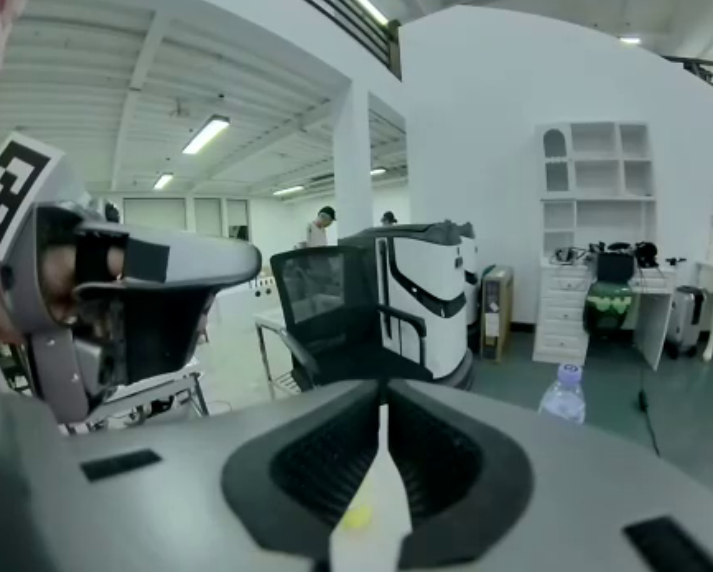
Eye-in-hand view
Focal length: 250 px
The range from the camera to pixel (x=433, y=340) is one hundred twenty-one centimetres.
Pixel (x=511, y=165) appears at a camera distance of one hundred seventy-eight centimetres.
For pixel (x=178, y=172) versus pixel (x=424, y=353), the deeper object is pixel (x=178, y=172).
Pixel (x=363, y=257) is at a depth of one hundred thirty-one centimetres.
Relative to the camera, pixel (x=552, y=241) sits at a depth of one hundred sixty-one centimetres.
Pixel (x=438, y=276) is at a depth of one hundred nineteen centimetres.
